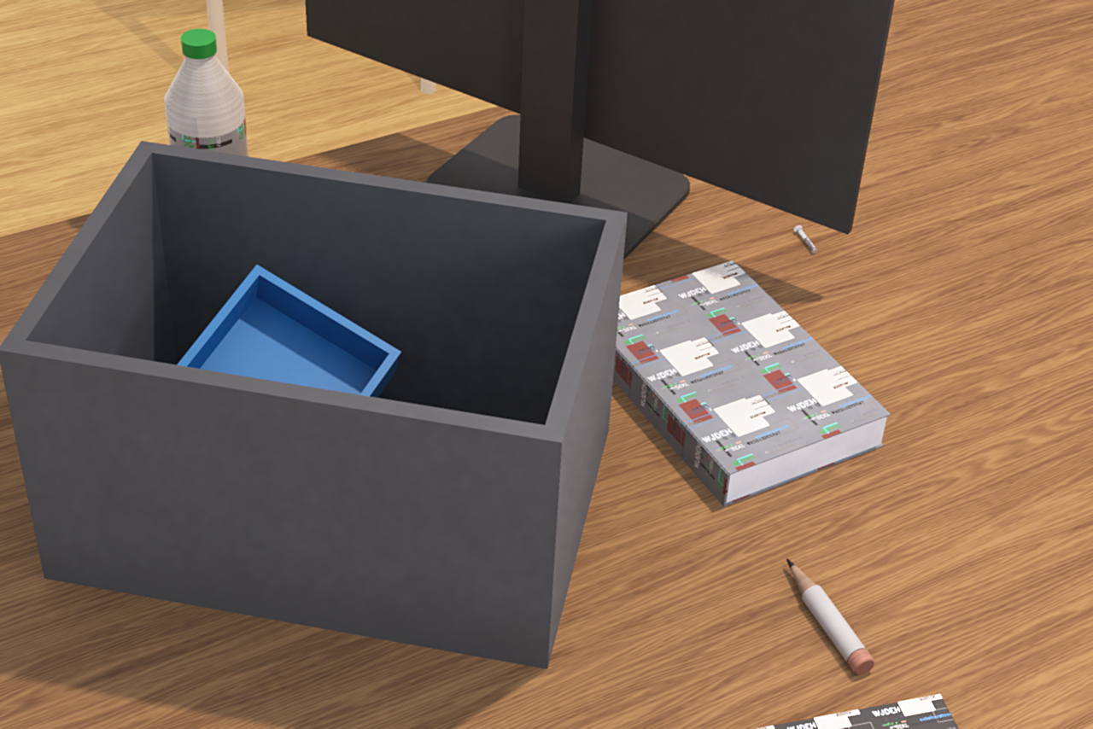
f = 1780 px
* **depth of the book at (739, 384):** 1.46m
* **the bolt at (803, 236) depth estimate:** 1.68m
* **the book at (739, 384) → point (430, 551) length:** 0.36m
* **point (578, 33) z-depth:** 1.58m
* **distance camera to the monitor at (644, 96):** 1.60m
